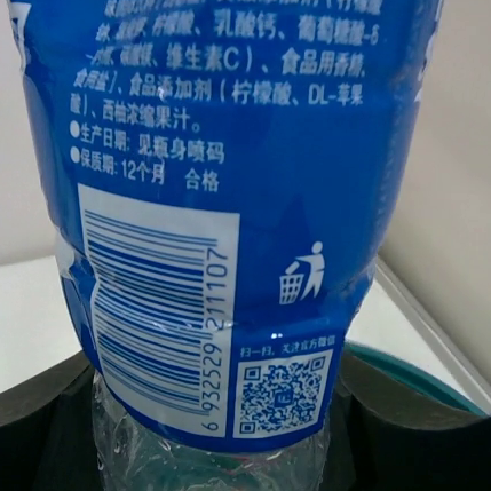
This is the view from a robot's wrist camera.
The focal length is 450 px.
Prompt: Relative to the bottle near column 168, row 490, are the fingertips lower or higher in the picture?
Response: Higher

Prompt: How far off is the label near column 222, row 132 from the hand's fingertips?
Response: 4.1 in

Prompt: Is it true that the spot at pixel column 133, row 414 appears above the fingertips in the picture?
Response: No

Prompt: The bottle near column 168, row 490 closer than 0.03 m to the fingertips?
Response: No

